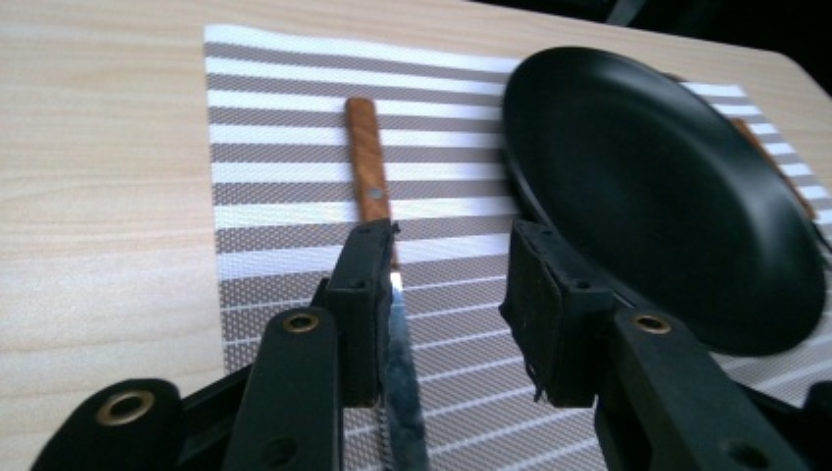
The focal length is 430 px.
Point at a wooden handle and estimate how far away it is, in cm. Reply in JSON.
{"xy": [367, 161], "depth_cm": 20.8}
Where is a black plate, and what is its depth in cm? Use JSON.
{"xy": [656, 187], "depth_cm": 26.5}
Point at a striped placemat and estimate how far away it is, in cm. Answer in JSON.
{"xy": [265, 108], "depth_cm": 20.9}
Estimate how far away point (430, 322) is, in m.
0.178
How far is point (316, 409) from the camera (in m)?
0.053
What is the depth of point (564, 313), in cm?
7.5
